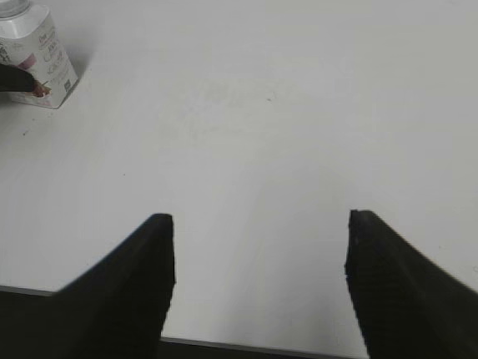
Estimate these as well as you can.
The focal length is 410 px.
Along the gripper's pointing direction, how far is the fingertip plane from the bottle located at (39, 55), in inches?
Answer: about 12.3 in
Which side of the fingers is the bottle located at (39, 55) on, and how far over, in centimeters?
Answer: 21.2 cm left
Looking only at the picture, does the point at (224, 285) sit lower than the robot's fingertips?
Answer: yes
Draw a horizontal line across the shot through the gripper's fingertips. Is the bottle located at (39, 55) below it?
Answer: no
